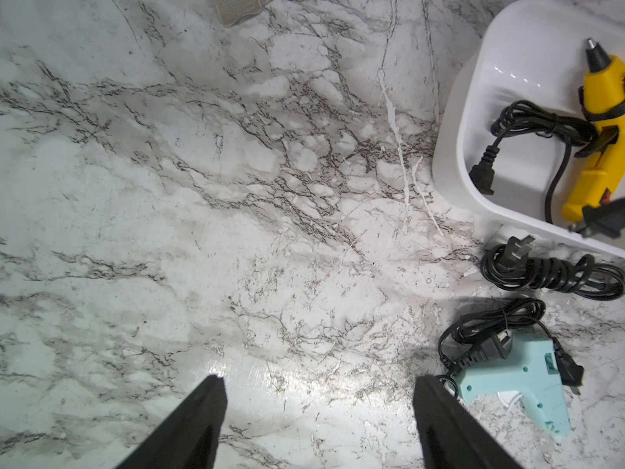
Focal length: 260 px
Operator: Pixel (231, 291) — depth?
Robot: approximately 25.2 cm
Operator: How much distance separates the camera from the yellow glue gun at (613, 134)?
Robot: approximately 24.1 cm
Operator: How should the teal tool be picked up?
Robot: By its body, without snagging the cord
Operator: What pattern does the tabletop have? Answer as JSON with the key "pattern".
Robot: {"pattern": "marble veining"}
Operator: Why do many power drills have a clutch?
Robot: It limits the torque so screws aren't overdriven or stripped.
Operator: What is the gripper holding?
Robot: Nothing
